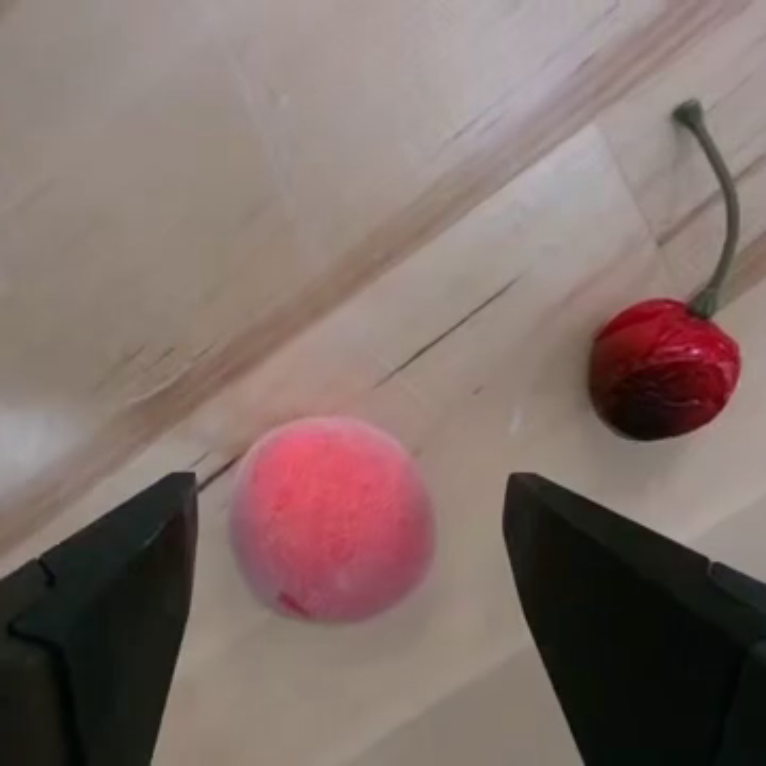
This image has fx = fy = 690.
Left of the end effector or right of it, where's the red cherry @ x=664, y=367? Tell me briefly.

Right!

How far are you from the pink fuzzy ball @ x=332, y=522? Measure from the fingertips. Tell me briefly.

About 1.0 centimetres straight-line.

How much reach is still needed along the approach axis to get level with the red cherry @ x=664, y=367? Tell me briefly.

Around 0.8 centimetres to go.

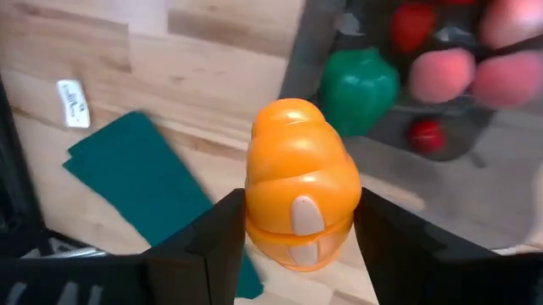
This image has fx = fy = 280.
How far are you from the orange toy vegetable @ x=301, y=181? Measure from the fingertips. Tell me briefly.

About 2.5 centimetres straight-line.

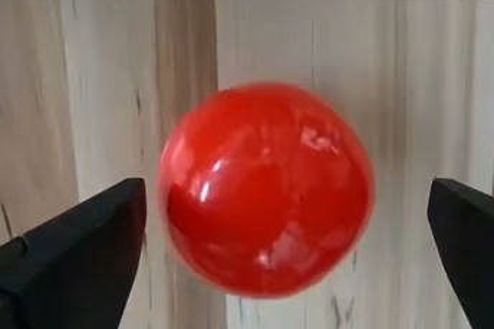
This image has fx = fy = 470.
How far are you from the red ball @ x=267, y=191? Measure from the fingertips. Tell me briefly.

About 1.0 centimetres straight-line.

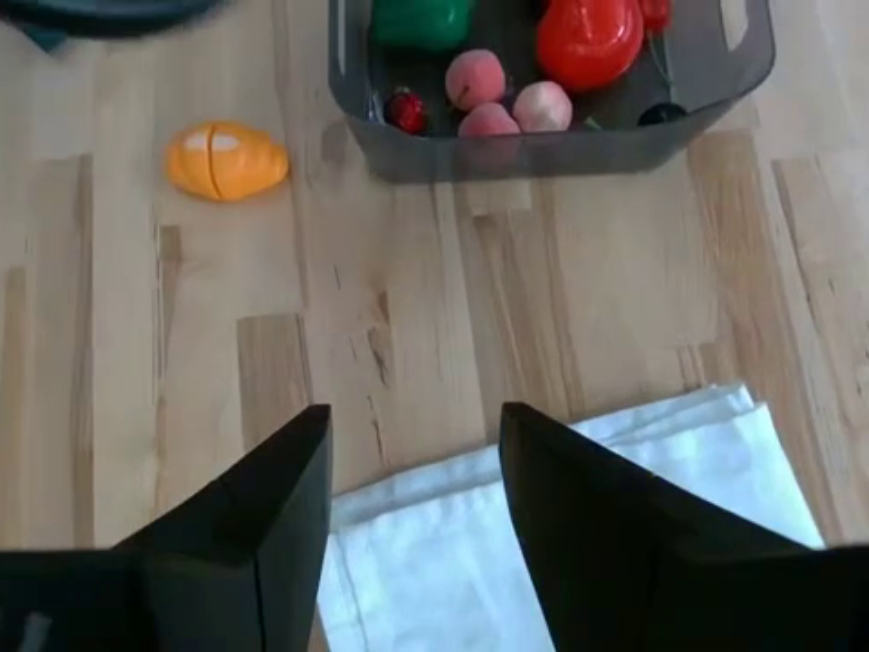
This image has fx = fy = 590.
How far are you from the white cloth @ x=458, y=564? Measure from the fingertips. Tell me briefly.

About 20.3 centimetres straight-line.

